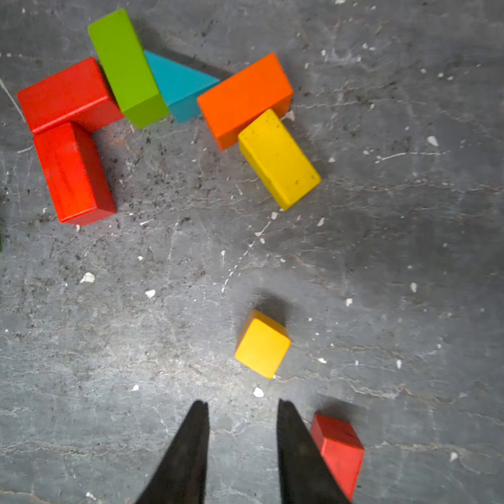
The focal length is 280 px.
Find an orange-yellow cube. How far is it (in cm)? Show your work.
Location: (262, 347)
Opposite edges: (242, 333), (283, 356)
Apparent size = √((283 - 242)² + (356 - 333)²) = 47 px
True size ≈ 3.2 cm
Depth = focal length × true size / apparent size = 280 × 3.2 / 47 = 19.1 cm
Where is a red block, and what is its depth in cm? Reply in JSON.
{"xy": [63, 145], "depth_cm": 19.4}
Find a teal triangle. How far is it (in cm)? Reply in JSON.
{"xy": [184, 82], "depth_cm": 19.0}
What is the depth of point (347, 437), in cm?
20.1
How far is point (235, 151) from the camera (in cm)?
21.9
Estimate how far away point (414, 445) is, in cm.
22.0
